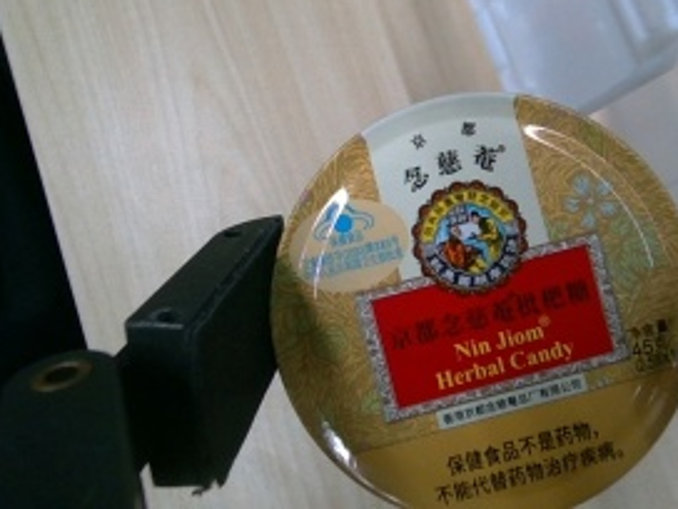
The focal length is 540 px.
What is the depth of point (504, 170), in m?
0.077
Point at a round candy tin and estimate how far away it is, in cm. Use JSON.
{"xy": [484, 318], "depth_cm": 7.6}
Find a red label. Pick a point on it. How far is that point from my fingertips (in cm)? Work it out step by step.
Where the fingertips would meet: pixel (465, 240), depth ≈ 11.2 cm
Red label: pixel (464, 343), depth ≈ 7.6 cm
Ahead = object depth − fingertip depth = 7.6 − 11.2 = -3.6 cm
Right of the fingertips ≈ -0.3 cm
Down from the fingertips ≈ 1.2 cm
Distance = √(ahead² + right² + down²) = √((-3.6)² + (-0.3)² + 1.2²) = 3.8 cm
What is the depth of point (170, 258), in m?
0.207
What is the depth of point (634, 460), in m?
0.076
